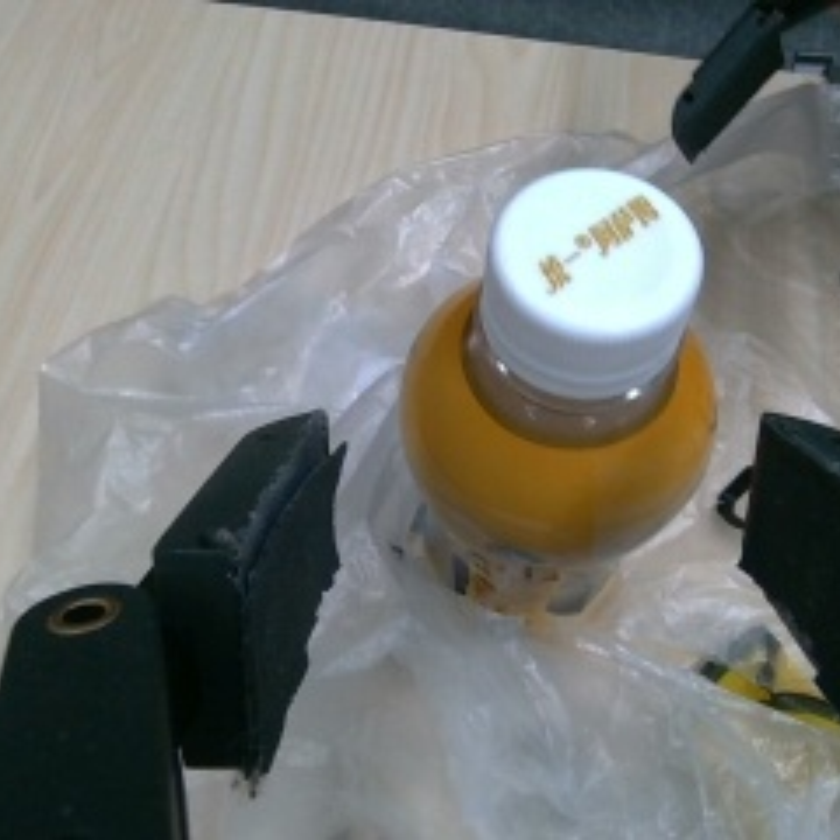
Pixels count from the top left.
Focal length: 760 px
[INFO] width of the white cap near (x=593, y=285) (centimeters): 2.8
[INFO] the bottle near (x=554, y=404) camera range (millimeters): 114
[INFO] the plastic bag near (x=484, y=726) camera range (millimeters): 188
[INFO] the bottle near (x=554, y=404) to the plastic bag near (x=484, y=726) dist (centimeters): 10.8
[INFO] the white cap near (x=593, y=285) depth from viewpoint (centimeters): 10.1
